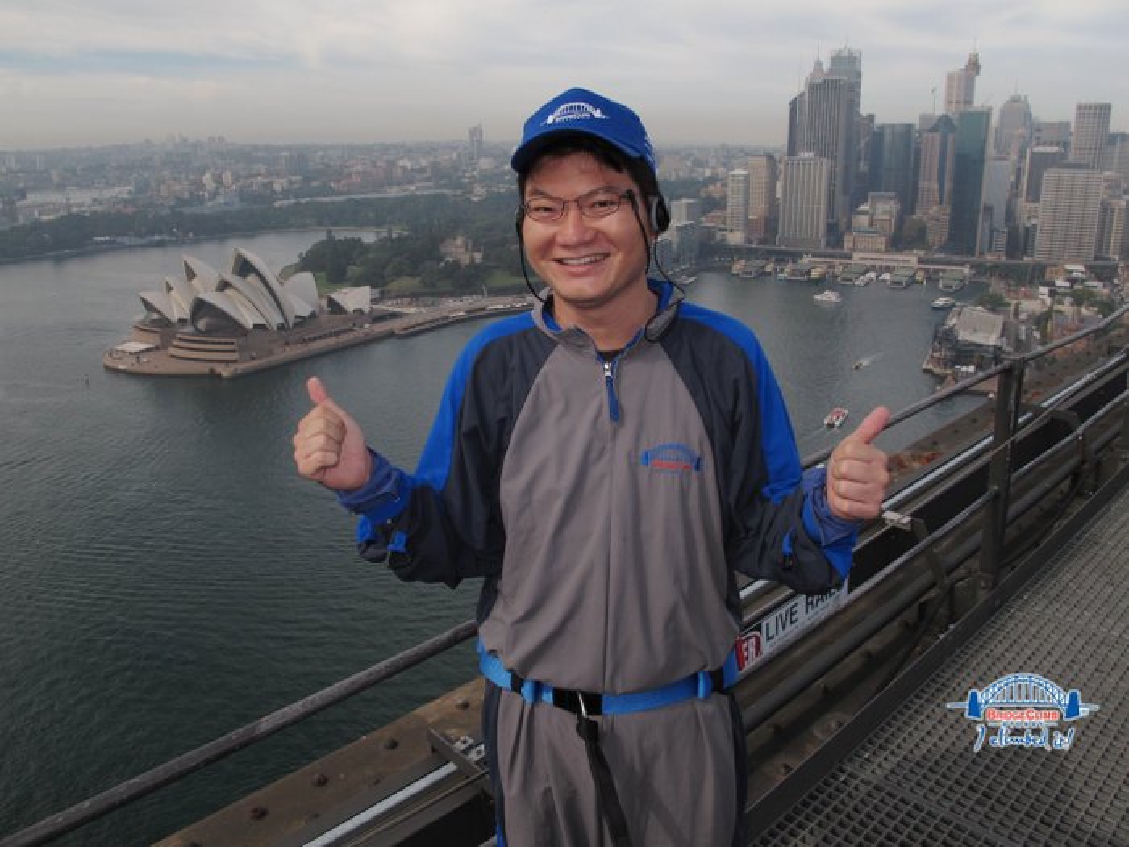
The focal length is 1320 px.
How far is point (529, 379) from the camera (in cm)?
162.8
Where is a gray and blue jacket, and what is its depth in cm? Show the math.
Pixel: (610, 499)
Opposite edges: (344, 504), (823, 489)
Size in the image = sqrt((823 - 344)^2 + (504 - 489)^2) = 479 px
True size ≈ 58.4 cm
Depth = focal length * true size / size in the image = 1320 * 58.4 / 479 = 160.9 cm
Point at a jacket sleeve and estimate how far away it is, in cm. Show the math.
Pixel: (765, 468)
Opposite edges: (704, 310), (810, 591)
Size in the image = sqrt((810 - 704)^2 + (591 - 310)^2) = 300 px
True size ≈ 36.8 cm
Depth = focal length * true size / size in the image = 1320 * 36.8 / 300 = 161.9 cm
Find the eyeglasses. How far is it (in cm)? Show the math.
Pixel: (583, 202)
Opposite edges: (521, 210), (634, 196)
Size in the image = sqrt((634 - 521)^2 + (210 - 196)^2) = 114 px
True size ≈ 14.0 cm
Depth = focal length * true size / size in the image = 1320 * 14.0 / 114 = 162.1 cm
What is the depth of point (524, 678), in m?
1.606
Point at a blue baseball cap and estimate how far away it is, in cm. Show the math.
Pixel: (584, 123)
Opposite edges: (524, 126), (645, 129)
Size in the image = sqrt((645 - 524)^2 + (129 - 126)^2) = 121 px
True size ≈ 14.3 cm
Depth = focal length * true size / size in the image = 1320 * 14.3 / 121 = 156.0 cm
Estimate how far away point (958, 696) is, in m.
2.430
